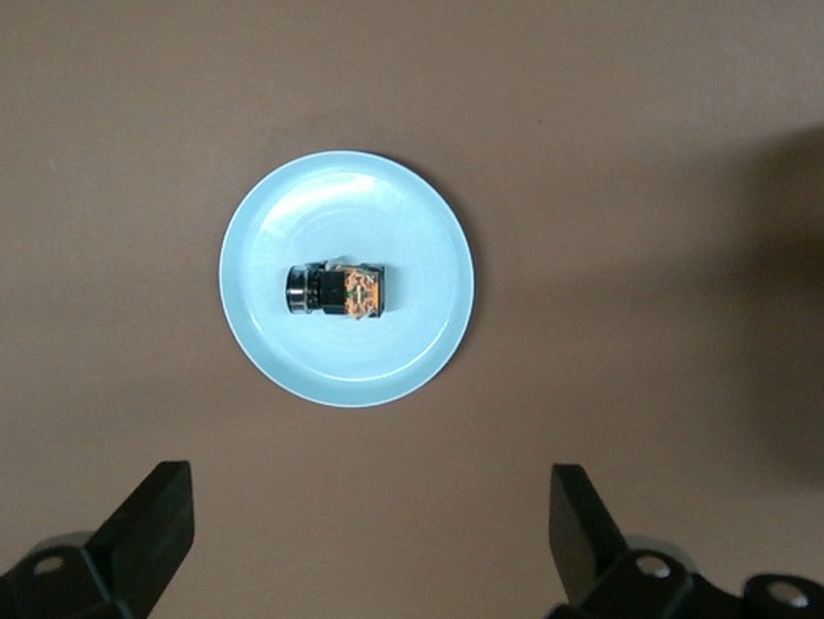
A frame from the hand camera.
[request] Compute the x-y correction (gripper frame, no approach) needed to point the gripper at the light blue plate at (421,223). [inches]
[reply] The in-plane displacement from the gripper axis to the light blue plate at (421,223) amounts to 0.7 inches to the right and 2.7 inches up.
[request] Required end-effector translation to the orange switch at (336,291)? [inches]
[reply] To get to the orange switch at (336,291): 1.6 inches to the left, 0.9 inches up and 10.2 inches forward.
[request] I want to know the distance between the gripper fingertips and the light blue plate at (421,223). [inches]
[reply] roughly 11.1 inches
